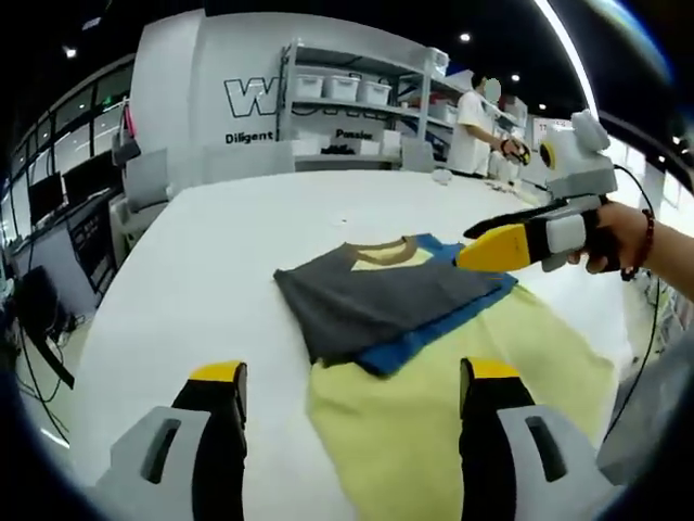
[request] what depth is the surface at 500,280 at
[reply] That's 31 centimetres.
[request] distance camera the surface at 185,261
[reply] I'd estimate 31 centimetres.
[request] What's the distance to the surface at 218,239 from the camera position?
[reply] Maybe 38 centimetres.
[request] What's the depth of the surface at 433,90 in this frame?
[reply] Looks like 243 centimetres.
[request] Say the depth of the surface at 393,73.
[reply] Depth: 207 centimetres.
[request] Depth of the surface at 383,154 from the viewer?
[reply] 228 centimetres or so.
